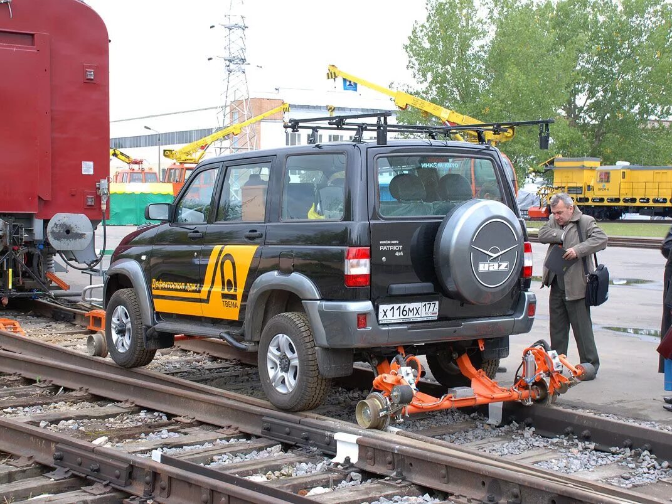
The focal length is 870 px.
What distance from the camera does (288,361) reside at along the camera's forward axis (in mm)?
6734

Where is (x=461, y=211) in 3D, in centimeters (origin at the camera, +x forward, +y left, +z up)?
(645, -93, 30)

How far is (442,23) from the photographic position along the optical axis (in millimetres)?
50596

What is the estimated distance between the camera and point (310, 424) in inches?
243

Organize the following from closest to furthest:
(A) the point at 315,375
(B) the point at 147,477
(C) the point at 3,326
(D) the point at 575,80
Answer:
(B) the point at 147,477, (A) the point at 315,375, (C) the point at 3,326, (D) the point at 575,80

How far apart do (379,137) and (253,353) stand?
3711 mm

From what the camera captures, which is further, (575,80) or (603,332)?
(575,80)

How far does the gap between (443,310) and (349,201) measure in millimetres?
1127

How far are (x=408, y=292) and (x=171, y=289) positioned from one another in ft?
8.47

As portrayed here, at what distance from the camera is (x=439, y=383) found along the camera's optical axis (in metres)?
8.20

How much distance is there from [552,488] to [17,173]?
9.66 meters

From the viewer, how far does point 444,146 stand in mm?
6914

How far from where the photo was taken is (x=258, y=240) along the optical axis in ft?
23.2

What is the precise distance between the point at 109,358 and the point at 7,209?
3.47 metres

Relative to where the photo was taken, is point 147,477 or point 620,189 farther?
point 620,189

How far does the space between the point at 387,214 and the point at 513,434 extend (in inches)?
76.2

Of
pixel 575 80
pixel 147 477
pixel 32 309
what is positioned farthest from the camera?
pixel 575 80

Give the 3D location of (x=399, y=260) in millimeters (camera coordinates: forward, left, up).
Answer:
(6426, -467, -60)

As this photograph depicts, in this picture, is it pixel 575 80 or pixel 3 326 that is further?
pixel 575 80

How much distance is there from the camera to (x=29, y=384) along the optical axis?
28.0 feet

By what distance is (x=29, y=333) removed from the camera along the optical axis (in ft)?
38.1

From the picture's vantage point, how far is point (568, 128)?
64.3m

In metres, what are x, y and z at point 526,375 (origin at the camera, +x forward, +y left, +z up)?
(6.86, -1.50, -0.97)
